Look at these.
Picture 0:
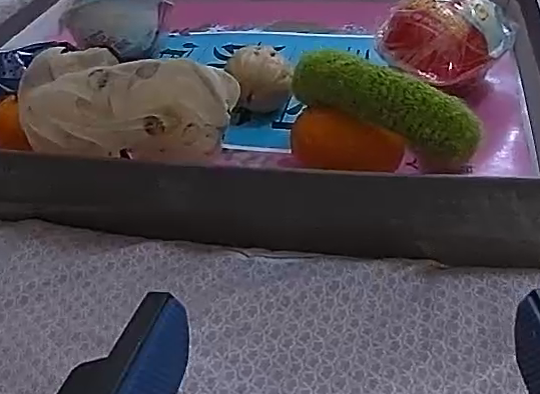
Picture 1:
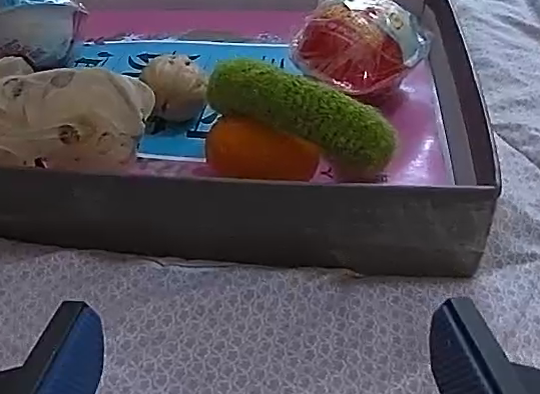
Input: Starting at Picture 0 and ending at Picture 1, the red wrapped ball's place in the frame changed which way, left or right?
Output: Left
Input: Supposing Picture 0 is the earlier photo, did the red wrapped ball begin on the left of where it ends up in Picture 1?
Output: No
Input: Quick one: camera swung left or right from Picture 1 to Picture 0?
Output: Left
